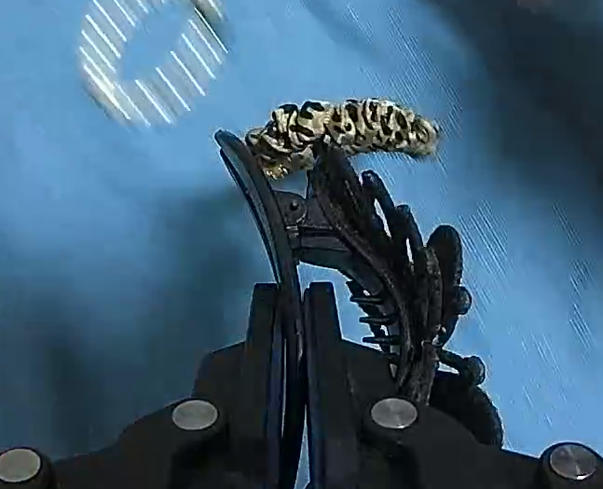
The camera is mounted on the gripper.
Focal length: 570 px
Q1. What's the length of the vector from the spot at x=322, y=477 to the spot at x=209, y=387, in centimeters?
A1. ~3 cm

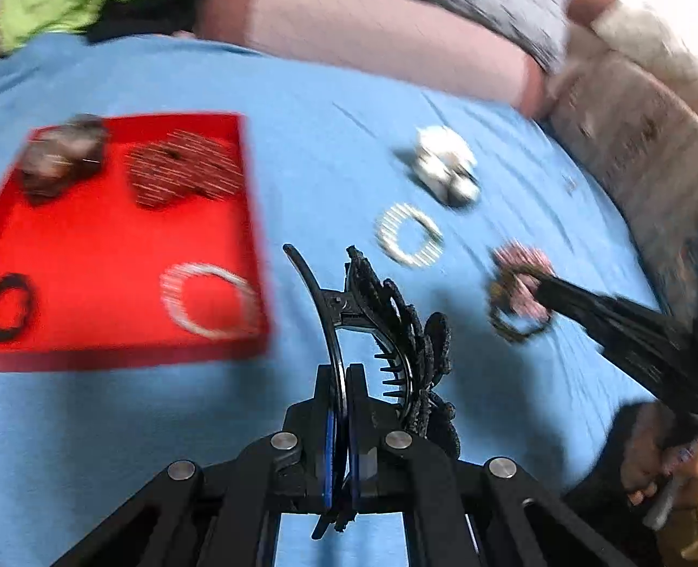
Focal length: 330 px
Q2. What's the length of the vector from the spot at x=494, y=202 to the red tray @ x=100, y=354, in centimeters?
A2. ~44 cm

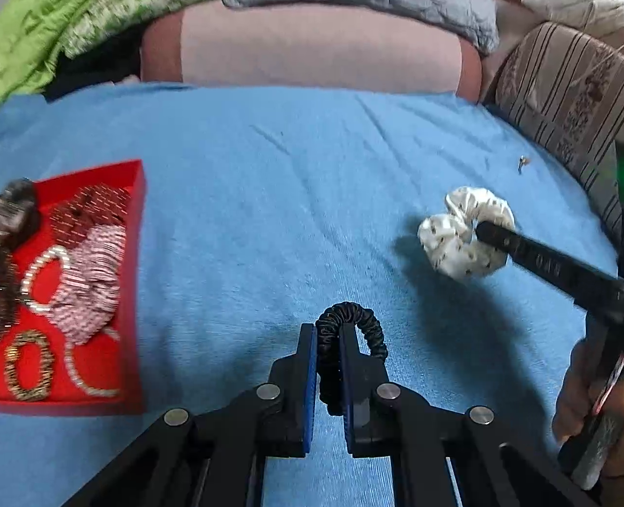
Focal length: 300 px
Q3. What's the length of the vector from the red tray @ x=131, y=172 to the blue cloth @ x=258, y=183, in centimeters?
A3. ~14 cm

